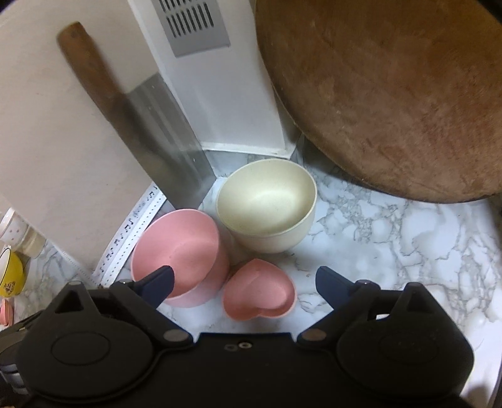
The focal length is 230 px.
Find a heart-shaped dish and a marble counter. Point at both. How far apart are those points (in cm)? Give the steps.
Heart-shaped dish: at (259, 290), depth ≈ 24.2 cm
Marble counter: at (392, 238), depth ≈ 23.9 cm
Difference across the image ≈ 16.9 cm
Depth difference = 24.2 - 23.9 = 0.3 cm
Total distance = √(difference across the image² + depth difference²) = √(16.9² + 0.3²) = 16.9 cm
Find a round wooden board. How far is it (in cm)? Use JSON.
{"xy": [392, 94], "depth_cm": 15.9}
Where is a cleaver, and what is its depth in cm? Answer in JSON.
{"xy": [163, 132], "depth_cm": 26.4}
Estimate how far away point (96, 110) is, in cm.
19.2
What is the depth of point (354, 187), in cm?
29.6
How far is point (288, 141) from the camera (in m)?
0.29
